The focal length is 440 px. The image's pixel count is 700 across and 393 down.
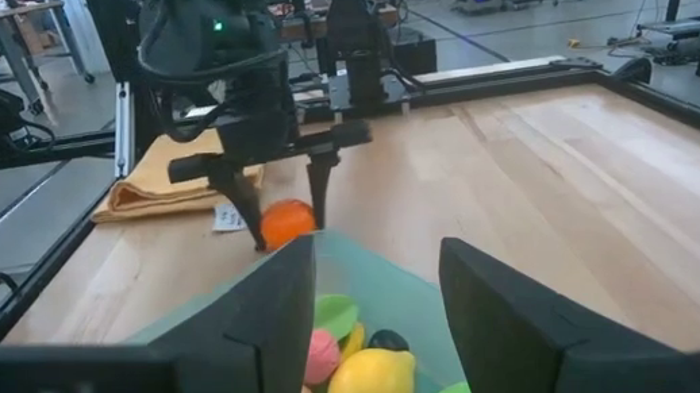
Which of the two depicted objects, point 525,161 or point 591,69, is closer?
point 525,161

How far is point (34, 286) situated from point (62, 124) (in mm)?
3481

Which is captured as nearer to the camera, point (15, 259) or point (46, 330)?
point (46, 330)

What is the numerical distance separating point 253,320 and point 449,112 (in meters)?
0.640

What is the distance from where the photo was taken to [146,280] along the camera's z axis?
39.1 centimetres

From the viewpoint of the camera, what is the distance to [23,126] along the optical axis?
27.59 inches

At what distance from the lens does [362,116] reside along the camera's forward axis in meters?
0.688

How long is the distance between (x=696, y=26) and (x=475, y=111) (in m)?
3.949

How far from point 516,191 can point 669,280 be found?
0.157 meters

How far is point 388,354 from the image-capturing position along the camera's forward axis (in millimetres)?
247

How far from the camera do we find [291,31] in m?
1.735

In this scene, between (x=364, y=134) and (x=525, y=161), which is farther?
(x=525, y=161)

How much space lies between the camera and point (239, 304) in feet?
0.225

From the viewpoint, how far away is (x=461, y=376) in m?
0.269

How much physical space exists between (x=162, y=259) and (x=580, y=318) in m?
0.412

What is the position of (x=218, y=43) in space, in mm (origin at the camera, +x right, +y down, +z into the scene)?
(-99, -115, 322)

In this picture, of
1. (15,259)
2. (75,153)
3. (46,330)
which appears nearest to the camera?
(46,330)

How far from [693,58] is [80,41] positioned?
548.8cm

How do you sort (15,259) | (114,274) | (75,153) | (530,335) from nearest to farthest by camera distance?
(530,335) < (114,274) < (75,153) < (15,259)

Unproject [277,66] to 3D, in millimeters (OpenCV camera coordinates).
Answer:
(-62, -111, 370)

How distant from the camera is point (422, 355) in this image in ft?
0.917

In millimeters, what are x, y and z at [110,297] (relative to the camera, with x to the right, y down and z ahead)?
(-209, 88, 375)

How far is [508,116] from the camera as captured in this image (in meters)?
0.624
